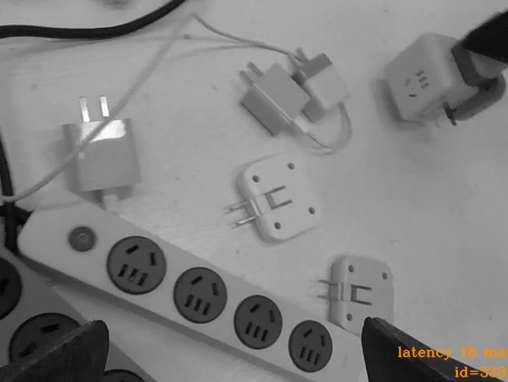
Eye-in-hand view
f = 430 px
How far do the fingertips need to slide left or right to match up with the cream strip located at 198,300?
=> From here, 3.1cm to the left.
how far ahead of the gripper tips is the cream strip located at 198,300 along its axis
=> About 8.3cm.
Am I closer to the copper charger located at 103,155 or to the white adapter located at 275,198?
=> The copper charger is nearer.
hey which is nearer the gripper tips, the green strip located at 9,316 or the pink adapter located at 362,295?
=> Pretty sure it's the green strip.
